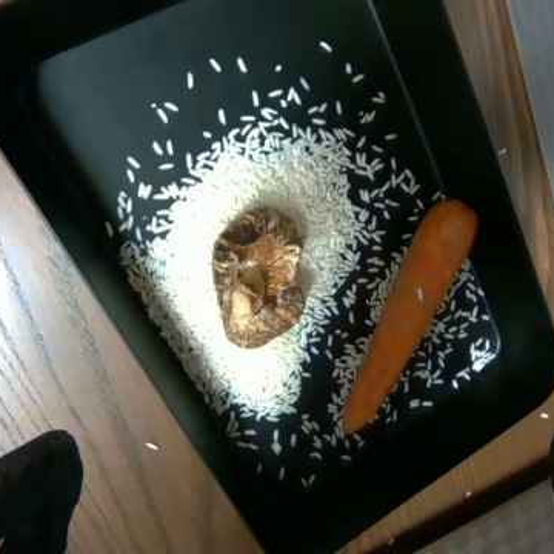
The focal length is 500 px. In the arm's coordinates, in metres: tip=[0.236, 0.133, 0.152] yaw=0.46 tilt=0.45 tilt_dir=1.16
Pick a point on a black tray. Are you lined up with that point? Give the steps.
Black tray: at (394, 37)
Going straight down, the gripper lands at: (202, 294)
Error right in the image ~ 0.097 m
Error up in the image ~ 0.125 m
Image right, in the arm's axes = (cos(yaw), sin(yaw)) = (cos(0.46), sin(0.46)) = (0.896, 0.444)
Image up, in the arm's axes = (-sin(yaw), cos(yaw)) = (-0.444, 0.896)
Move = error right * image right + error up * image up = 0.097 * (0.896, 0.444) + 0.125 * (-0.444, 0.896) = (0.031, 0.155) m
Goal = tip + move = (0.236, 0.133) + (0.031, 0.155) = (0.267, 0.288) m
Distance to move = sqrt(0.031**2 + 0.155**2) = 0.158 m
Lined up (within 0.02 m)? 0.158 >= 0.02, so no
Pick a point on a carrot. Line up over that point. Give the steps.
Carrot: at (434, 256)
Going straight down, the gripper lands at: (202, 294)
Error right in the image ~ 0.112 m
Error up in the image ~ 0.017 m
Image right, in the arm's axes = (cos(yaw), sin(yaw)) = (cos(0.46), sin(0.46)) = (0.896, 0.444)
Image up, in the arm's axes = (-sin(yaw), cos(yaw)) = (-0.444, 0.896)
Move = error right * image right + error up * image up = 0.112 * (0.896, 0.444) + 0.017 * (-0.444, 0.896) = (0.093, 0.065) m
Goal = tip + move = (0.236, 0.133) + (0.093, 0.065) = (0.329, 0.198) m
Distance to move = sqrt(0.093**2 + 0.065**2) = 0.113 m
Lined up before the move (within 0.02 m)? 0.113 >= 0.02, so no
